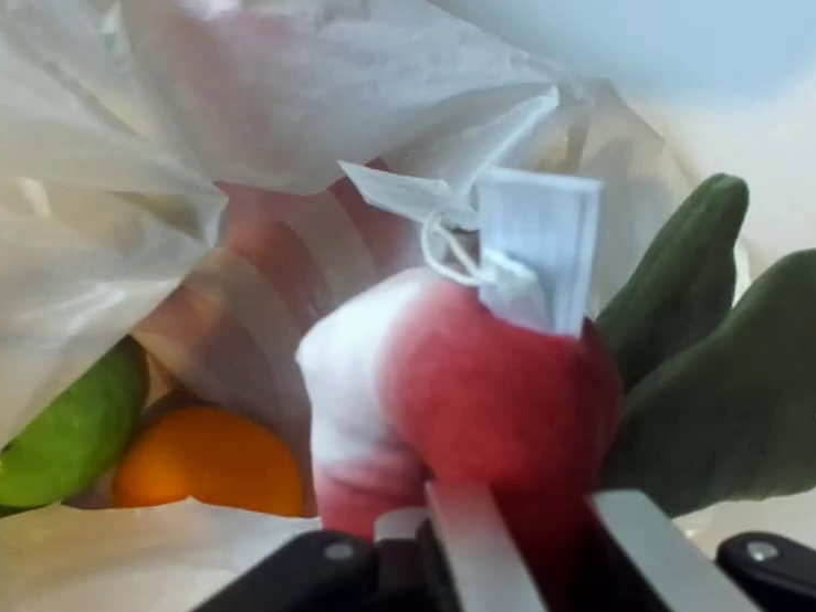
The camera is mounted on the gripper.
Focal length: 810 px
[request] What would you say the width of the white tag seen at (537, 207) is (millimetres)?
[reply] 18mm
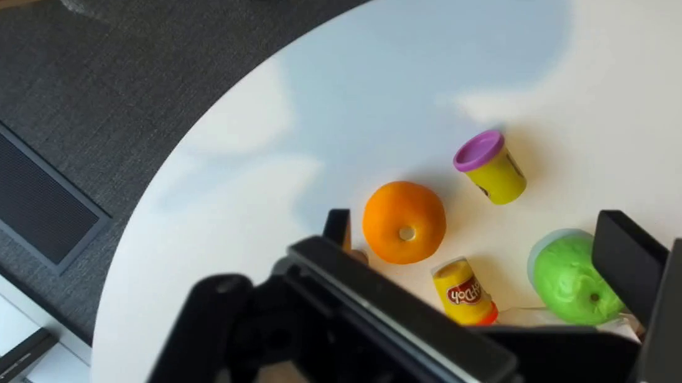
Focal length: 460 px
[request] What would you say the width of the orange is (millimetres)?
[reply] 74mm
